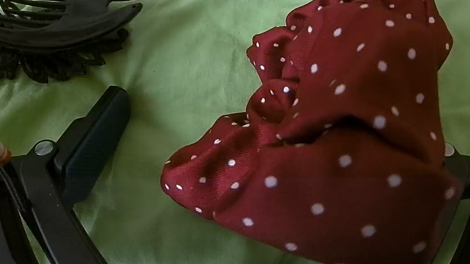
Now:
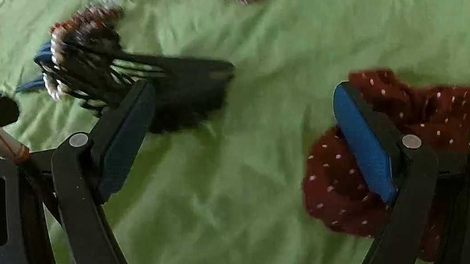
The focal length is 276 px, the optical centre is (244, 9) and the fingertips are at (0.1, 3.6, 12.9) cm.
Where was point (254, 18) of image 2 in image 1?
out of view
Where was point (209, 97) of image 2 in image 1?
[107, 36]
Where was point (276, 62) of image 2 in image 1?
out of view
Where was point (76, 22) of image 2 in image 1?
out of view
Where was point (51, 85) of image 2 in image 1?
out of view
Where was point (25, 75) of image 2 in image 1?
out of view
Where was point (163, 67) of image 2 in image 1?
out of view
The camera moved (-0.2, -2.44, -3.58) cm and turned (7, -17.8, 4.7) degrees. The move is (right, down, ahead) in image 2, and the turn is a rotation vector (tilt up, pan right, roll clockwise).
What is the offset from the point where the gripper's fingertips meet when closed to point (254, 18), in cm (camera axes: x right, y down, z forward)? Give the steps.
Match in image 1: out of view, so can't triangulate
Depth by eye: about 19.5 cm
Right of the camera = (x - centre x) * depth / focal length = (254 - 244) * 19.5 / 276 = 0.7 cm
Down from the camera = (y - centre y) * depth / focal length = (18 - 9) * 19.5 / 276 = 0.6 cm
From the fingertips = (right, down, depth) - fingertips = (0.7, 0.6, 19.5) - (0.1, 3.6, 12.9) = (0.6, -3.0, 6.6) cm
Would closing now pinch that exact spot? no
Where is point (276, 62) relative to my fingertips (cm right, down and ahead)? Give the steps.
Match in image 1: out of view, so can't triangulate
Depth by eye: about 16.8 cm
Right of the camera = (x - centre x) * depth / focal length = (276 - 244) * 16.8 / 276 = 1.9 cm
Down from the camera = (y - centre y) * depth / focal length = (62 - 9) * 16.8 / 276 = 3.2 cm
From the fingertips = (right, down, depth) - fingertips = (1.9, 3.2, 16.8) - (0.1, 3.6, 12.9) = (1.8, -0.4, 3.9) cm
Would closing now pinch that exact spot? no
